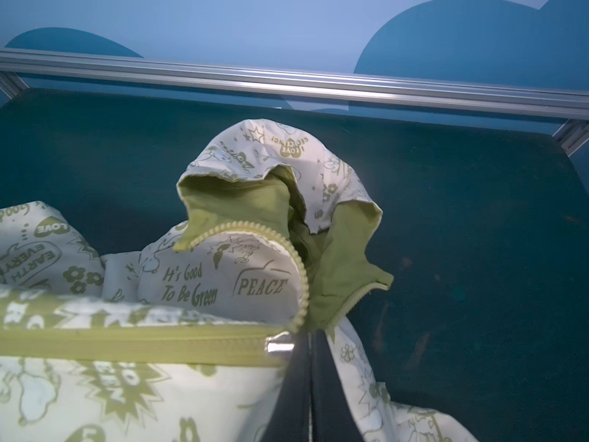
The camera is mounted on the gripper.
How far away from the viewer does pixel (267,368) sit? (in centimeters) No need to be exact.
13 cm
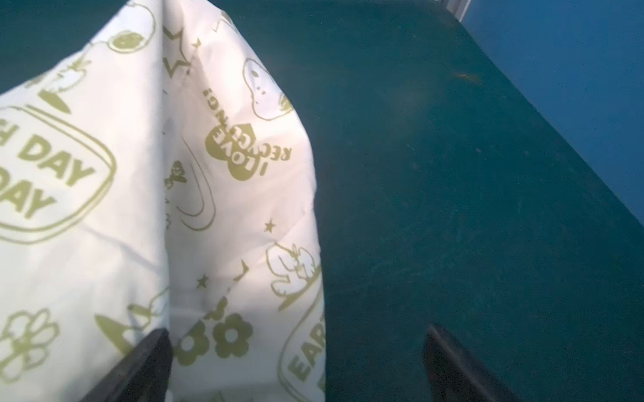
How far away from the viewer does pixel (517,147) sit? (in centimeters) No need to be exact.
25 cm
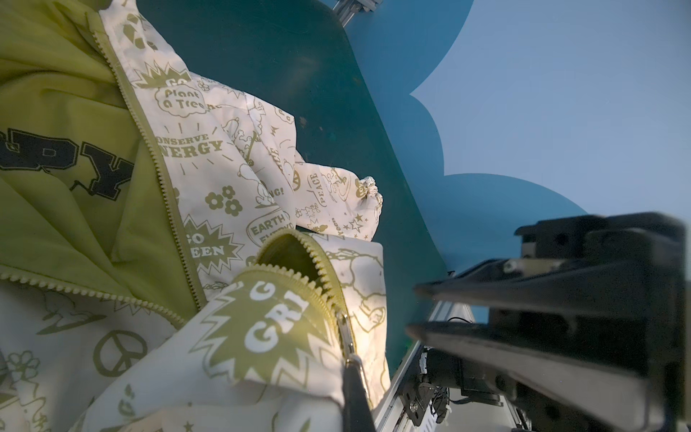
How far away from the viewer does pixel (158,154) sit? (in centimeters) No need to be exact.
21 cm
